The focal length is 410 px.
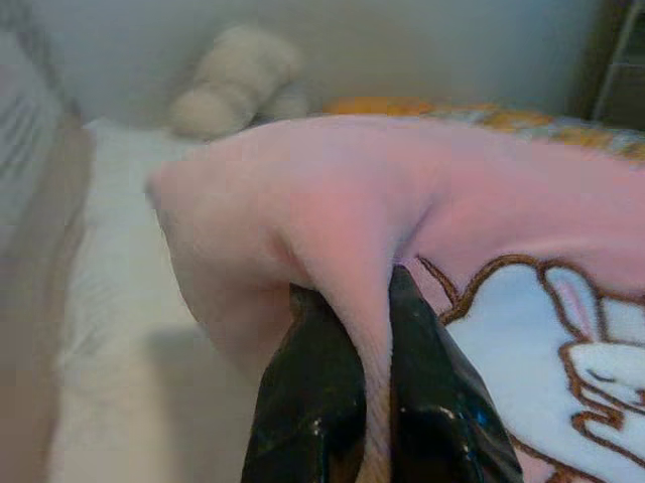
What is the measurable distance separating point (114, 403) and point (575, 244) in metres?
0.37

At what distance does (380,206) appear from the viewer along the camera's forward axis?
0.09 meters

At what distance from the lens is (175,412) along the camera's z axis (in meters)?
0.35

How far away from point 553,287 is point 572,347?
0.02m

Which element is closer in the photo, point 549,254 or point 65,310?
point 549,254

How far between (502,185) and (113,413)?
358 mm

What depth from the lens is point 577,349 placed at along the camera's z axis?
0.342ft

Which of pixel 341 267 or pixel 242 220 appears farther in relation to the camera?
pixel 242 220

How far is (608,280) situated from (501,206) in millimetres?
36

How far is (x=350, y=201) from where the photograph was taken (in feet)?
0.26

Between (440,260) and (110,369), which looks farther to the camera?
(110,369)

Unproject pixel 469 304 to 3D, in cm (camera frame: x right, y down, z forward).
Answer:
(3.7, 1.6, 11.0)

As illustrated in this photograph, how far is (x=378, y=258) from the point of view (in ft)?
0.23

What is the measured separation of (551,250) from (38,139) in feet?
2.55

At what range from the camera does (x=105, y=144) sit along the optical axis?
0.95 metres

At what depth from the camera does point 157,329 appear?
17.15 inches

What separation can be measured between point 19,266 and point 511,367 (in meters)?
0.48

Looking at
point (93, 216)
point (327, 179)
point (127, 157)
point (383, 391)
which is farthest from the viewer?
point (127, 157)

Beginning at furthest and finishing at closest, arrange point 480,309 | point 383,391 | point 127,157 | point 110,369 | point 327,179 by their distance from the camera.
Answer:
point 127,157, point 110,369, point 480,309, point 327,179, point 383,391

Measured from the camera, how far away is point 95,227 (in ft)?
2.06

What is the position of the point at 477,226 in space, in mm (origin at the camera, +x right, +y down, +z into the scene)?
(43, -5, 120)

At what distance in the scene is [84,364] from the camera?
15.38 inches

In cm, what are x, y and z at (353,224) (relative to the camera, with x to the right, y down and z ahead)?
(0.4, -0.3, 7.3)
